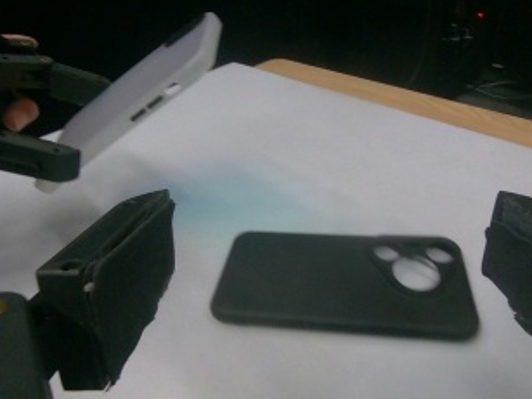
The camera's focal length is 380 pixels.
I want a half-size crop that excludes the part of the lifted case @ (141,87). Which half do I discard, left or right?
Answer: left
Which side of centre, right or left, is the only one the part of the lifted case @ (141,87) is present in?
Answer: left
